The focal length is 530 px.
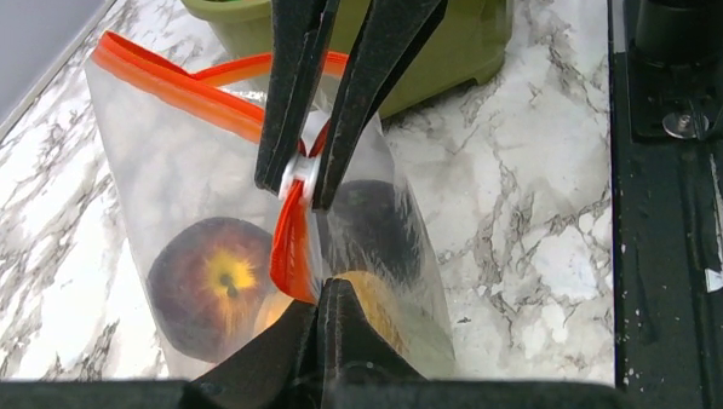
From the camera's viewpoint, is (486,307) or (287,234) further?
(486,307)

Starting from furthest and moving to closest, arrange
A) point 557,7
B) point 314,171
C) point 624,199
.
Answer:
point 557,7 → point 624,199 → point 314,171

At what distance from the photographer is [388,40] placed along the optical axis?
0.394ft

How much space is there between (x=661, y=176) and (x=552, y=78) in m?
0.14

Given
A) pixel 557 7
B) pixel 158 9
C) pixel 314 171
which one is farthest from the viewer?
pixel 158 9

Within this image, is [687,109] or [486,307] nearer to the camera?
[486,307]

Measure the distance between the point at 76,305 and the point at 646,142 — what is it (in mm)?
489

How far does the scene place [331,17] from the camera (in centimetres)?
11.9

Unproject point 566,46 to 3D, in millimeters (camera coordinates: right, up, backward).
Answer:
(190, 146, -495)

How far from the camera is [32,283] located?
0.48 m

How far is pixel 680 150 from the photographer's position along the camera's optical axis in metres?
0.39

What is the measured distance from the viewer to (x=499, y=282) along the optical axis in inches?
14.33

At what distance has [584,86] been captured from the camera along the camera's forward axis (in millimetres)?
457

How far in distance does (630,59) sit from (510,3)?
0.11m

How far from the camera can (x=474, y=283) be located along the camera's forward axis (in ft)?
1.21

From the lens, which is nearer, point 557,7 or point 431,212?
point 431,212

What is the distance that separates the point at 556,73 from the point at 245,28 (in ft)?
0.91

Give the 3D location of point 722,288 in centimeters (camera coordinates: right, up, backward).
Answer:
(22.2, -5.2, -32.2)

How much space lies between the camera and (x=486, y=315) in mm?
352

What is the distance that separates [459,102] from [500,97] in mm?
36

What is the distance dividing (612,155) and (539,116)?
0.227 ft

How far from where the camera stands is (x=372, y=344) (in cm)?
9.5

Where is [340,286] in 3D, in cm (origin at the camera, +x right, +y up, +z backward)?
(-0.5, -2.1, -13.6)
